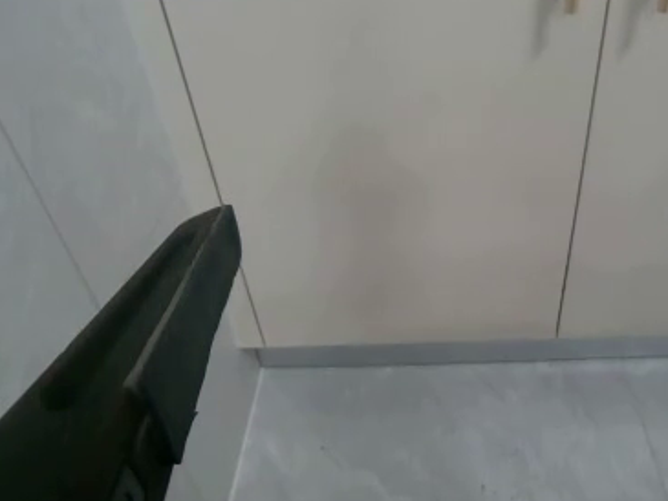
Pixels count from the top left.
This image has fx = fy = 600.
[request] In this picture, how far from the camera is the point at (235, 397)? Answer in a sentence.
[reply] I'd say 84.7 centimetres.
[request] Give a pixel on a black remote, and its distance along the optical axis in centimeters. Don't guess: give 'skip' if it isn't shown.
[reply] skip
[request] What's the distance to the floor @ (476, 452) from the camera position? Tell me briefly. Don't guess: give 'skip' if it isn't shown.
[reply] 81.0 centimetres.
